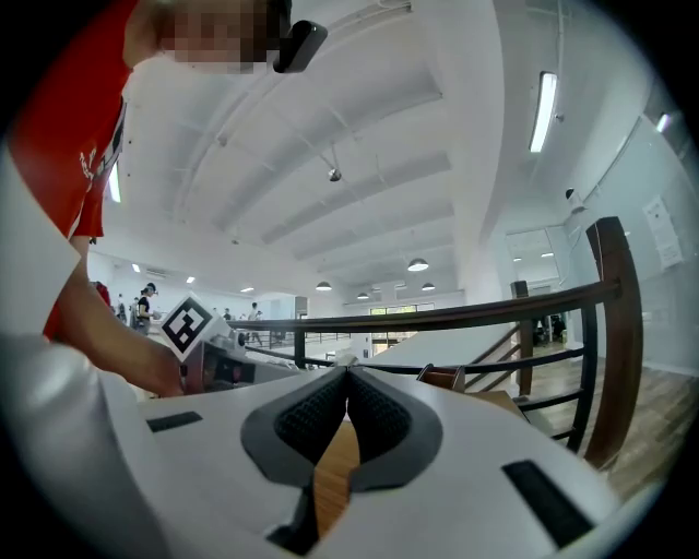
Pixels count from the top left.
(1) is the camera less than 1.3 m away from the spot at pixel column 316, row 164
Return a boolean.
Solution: False
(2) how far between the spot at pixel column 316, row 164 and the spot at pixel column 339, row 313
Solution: 5.74 m.
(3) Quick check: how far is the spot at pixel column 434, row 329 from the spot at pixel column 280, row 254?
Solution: 6.04 m.
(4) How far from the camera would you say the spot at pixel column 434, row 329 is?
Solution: 0.58 m.
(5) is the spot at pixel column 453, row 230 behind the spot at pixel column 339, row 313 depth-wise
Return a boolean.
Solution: False
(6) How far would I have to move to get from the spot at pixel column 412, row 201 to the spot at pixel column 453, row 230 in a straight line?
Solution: 1.97 m.
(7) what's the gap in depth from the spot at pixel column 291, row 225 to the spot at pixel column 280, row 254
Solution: 1.29 m.
